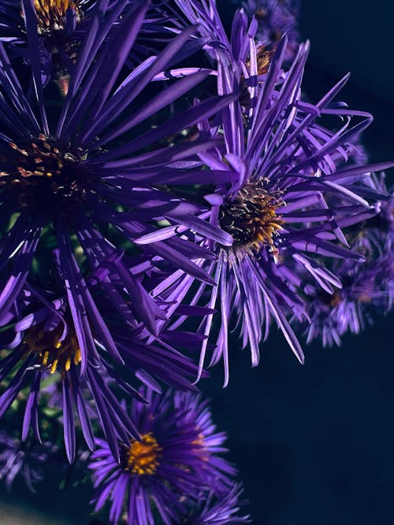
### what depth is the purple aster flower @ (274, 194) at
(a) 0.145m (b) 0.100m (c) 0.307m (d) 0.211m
(b) 0.100m

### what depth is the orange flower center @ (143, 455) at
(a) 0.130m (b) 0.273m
(a) 0.130m

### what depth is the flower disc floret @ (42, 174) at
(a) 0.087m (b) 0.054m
(a) 0.087m

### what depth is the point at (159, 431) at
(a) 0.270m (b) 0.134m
(b) 0.134m

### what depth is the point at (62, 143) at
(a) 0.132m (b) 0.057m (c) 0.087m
(c) 0.087m

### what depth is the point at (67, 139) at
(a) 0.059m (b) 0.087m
(b) 0.087m

